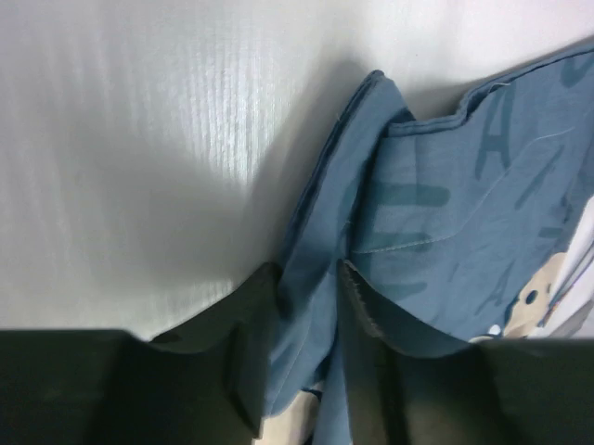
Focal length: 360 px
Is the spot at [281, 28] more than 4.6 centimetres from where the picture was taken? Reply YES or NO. YES
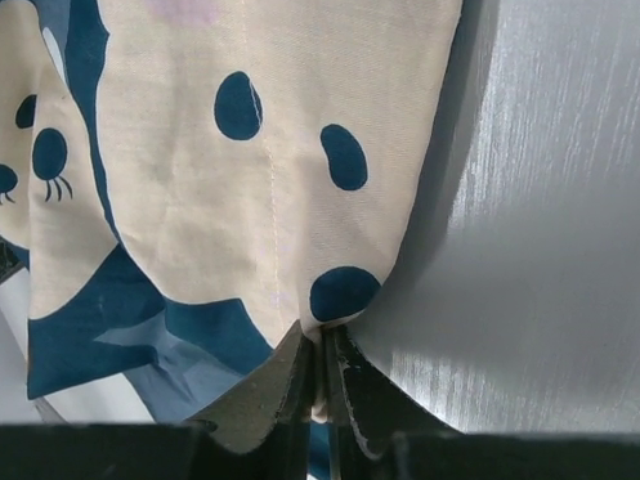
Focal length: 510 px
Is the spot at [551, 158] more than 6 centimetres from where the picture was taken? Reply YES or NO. YES
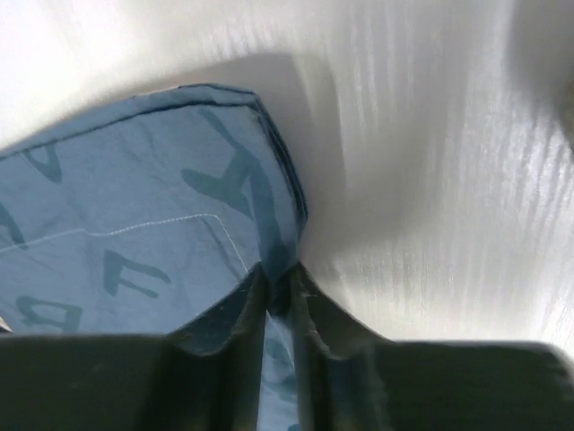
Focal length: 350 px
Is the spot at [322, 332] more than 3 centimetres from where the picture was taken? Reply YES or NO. YES
